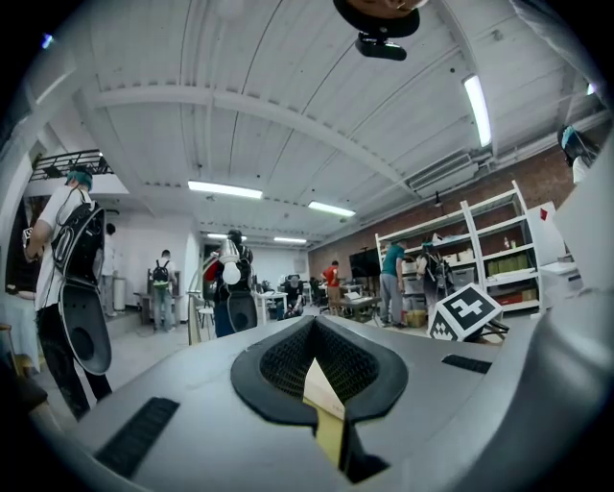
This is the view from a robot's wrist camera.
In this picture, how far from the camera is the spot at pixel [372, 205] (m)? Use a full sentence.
The spot at pixel [372, 205] is at a depth of 3.63 m.
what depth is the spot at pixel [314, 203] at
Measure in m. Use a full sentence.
The spot at pixel [314, 203] is at a depth of 2.81 m.
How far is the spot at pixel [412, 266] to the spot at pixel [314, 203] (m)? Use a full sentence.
The spot at pixel [314, 203] lies at a distance from the spot at pixel [412, 266] of about 2.31 m.
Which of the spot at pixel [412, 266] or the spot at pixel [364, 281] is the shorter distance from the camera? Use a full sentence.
Between the spot at pixel [412, 266] and the spot at pixel [364, 281], the lens is nearest to the spot at pixel [412, 266].
